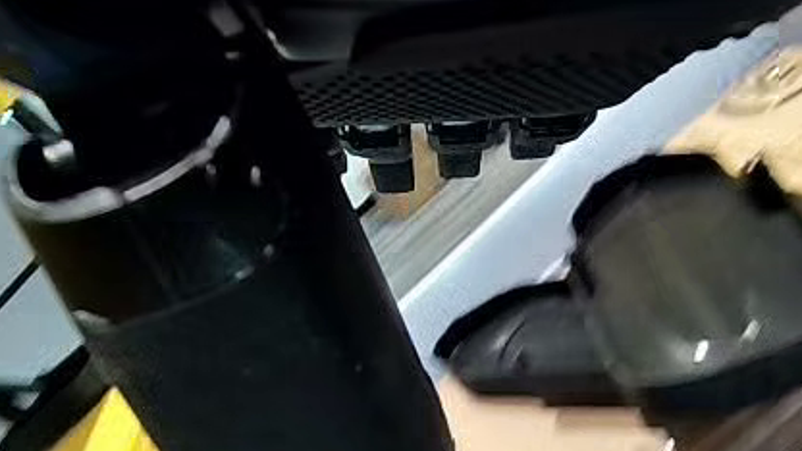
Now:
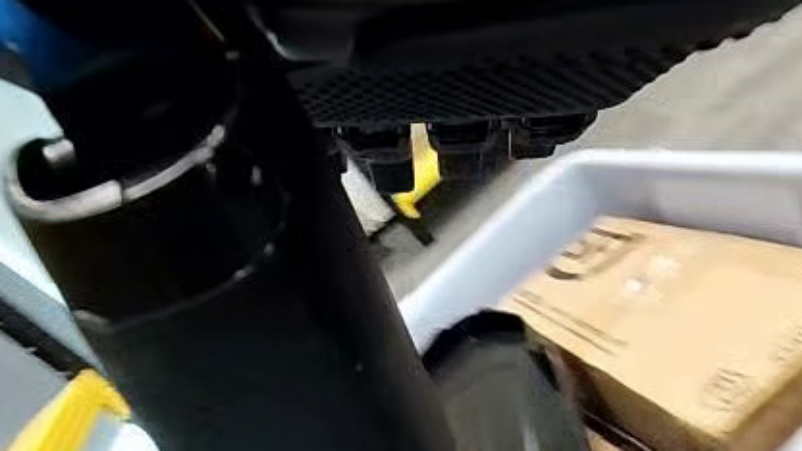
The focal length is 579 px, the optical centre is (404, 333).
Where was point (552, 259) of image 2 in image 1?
[716, 104]
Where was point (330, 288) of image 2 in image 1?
on the gripper
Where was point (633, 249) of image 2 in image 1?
out of view
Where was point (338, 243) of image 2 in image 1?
on the gripper
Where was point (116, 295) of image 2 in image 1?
on the gripper
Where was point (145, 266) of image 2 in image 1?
on the gripper
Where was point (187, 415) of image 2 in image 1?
on the gripper
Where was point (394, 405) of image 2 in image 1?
on the gripper
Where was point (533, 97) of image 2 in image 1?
on the gripper
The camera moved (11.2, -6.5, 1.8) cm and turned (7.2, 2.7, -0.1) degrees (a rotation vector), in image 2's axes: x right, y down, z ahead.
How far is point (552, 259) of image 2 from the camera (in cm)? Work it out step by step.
Same point in image 1: (716, 104)
Lens distortion: small
Without the rotation = (716, 104) rotated by (-7.2, -2.7, 0.1) degrees = (671, 189)
Disparity in x = 671 - 552 = 119 px
Pixels from centre = 671 - 404 = 267 px
Depth = (focal length * move right - pixels from centre * move ahead) / disparity = (579 * 11.2 - 267 * 1.8) / 119 = (6484.8 - 480.6) / 119 = 6004.2 / 119 = 50.5 cm
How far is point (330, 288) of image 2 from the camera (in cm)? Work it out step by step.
Same point in image 1: it moves with the camera, so can't triangulate
Estimated depth: about 6.3 cm
